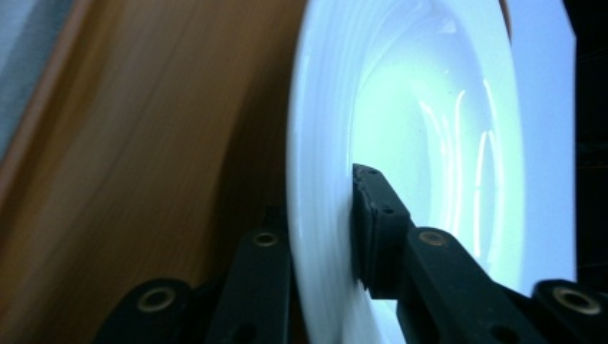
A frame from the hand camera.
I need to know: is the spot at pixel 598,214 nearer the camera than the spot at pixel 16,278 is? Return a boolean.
false
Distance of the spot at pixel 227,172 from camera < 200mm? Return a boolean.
true
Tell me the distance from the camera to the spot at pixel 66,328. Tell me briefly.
The spot at pixel 66,328 sits about 77mm away.
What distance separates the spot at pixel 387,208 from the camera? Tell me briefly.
73mm.
